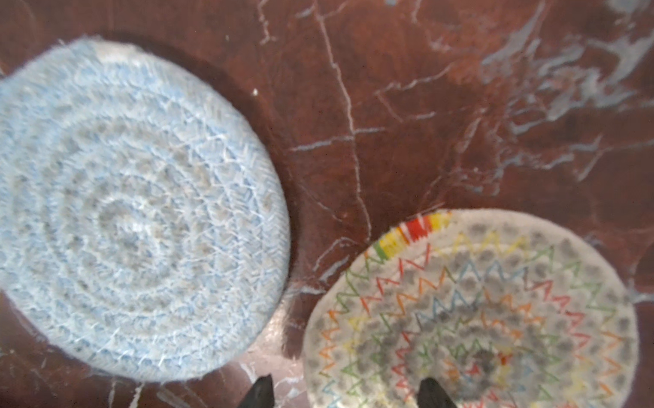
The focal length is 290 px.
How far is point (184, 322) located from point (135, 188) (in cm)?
4.4

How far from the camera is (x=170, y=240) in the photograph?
0.10 metres

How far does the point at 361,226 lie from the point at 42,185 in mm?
103

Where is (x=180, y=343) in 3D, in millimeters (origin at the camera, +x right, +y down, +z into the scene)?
(-51, 46, 102)

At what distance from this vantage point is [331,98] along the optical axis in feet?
0.29

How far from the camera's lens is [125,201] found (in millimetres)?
96

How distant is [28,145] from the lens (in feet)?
0.32

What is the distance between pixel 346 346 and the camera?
95mm

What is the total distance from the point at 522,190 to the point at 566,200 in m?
0.01

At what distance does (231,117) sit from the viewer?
8.6 centimetres

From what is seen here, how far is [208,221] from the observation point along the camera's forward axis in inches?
3.67

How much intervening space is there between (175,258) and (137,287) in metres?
0.02

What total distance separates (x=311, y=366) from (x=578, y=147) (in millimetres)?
105

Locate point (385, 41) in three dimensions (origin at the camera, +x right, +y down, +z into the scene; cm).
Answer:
(1.7, -4.3, 8.4)

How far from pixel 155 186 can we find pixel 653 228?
0.500 feet

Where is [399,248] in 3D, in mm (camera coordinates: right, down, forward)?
(22, 13, 87)

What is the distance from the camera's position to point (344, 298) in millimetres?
92

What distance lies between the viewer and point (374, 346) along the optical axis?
0.09m
